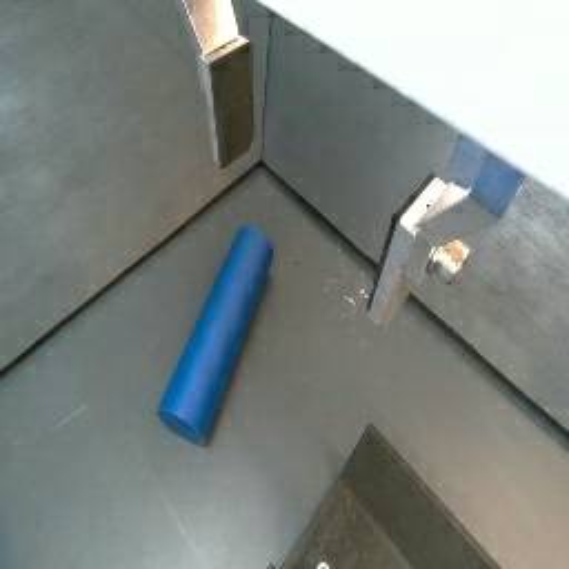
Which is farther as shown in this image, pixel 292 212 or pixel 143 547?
pixel 292 212

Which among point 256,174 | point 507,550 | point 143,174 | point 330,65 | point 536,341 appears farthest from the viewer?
point 256,174

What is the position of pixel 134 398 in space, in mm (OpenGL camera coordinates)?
(-122, -72, -296)

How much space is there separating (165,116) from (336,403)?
0.905 ft

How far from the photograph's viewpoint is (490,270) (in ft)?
0.991

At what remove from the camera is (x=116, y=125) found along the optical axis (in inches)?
13.34

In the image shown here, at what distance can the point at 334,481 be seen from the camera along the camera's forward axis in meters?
0.266

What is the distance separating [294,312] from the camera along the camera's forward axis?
1.103 ft

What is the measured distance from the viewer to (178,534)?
24.9cm

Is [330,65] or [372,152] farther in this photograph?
[330,65]

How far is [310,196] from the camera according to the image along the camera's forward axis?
0.395 metres

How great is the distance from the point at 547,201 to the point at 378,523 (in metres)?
0.236

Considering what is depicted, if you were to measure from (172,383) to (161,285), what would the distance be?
0.359 ft

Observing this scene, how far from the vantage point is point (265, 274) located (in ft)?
1.087

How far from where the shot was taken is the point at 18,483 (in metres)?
0.264

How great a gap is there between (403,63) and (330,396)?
24.8 cm

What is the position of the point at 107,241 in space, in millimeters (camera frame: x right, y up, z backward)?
(-167, 34, -340)

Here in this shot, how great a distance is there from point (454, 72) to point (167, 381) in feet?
0.937

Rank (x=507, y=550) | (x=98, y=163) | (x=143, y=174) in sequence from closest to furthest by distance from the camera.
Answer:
(x=507, y=550), (x=98, y=163), (x=143, y=174)

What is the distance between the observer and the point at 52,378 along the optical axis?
0.997 feet

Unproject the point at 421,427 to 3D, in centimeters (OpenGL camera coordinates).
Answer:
(11.8, -8.7, -28.5)

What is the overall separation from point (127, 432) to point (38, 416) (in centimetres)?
7.8
